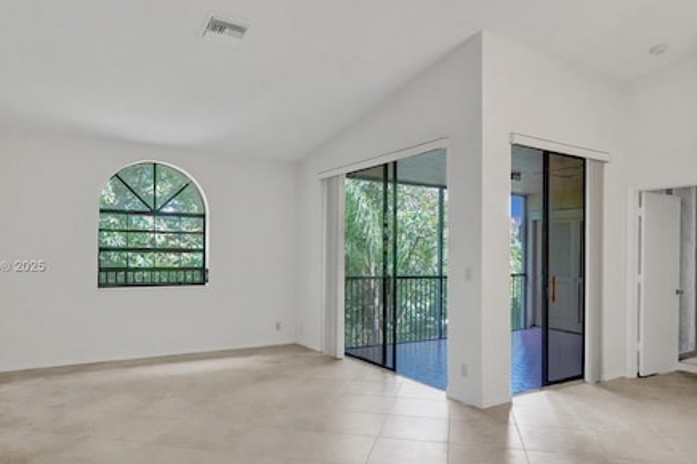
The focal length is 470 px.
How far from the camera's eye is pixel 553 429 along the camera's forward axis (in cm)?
327

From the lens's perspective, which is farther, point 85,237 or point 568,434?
point 85,237

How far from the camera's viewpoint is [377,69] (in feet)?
14.2

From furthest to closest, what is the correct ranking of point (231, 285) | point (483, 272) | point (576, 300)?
point (231, 285) > point (576, 300) > point (483, 272)

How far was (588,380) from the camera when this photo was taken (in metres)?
4.61

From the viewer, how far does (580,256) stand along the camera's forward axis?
4718 mm

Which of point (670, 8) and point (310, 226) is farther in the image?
point (310, 226)

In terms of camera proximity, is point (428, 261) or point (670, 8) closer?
point (670, 8)

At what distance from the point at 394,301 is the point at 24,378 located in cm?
376

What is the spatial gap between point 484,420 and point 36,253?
4.70 m

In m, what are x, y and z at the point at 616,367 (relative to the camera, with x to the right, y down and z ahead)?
(2.73, 1.39, 4.73)

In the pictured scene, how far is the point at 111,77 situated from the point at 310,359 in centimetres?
350

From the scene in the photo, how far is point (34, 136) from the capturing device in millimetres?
5095

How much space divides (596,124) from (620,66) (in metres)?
0.56

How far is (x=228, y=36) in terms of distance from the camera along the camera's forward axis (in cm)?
367

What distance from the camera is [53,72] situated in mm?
3960

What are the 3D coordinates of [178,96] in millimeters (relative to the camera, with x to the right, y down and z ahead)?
(-1560, -1231, 4498)

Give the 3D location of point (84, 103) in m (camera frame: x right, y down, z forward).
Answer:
(-2.43, -1.17, 4.49)

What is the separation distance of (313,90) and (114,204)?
8.89 feet

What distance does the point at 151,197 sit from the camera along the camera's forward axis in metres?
5.73

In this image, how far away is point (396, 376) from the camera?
477 centimetres

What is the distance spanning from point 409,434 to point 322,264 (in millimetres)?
3038

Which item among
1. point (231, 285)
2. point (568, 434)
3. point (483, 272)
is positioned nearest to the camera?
point (568, 434)
